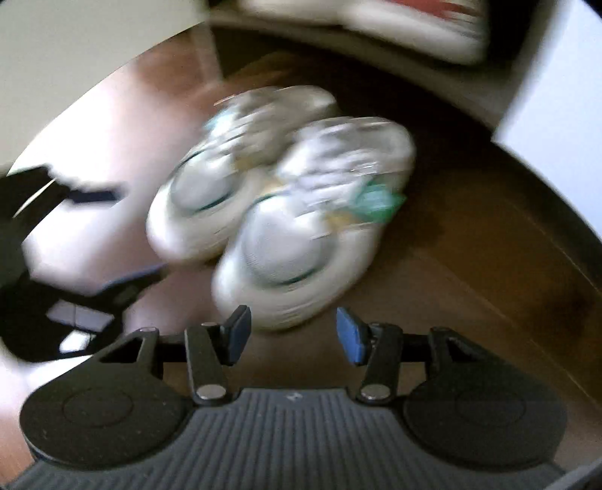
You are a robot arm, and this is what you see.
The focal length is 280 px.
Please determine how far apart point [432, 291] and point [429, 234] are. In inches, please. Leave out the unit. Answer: 2.3
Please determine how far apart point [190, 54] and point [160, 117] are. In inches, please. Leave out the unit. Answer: 8.2
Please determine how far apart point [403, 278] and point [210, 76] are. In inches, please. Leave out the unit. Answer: 15.9
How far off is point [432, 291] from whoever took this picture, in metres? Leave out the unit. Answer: 0.228
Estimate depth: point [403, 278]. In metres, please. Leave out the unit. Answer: 0.235
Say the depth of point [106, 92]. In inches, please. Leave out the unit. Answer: 16.0
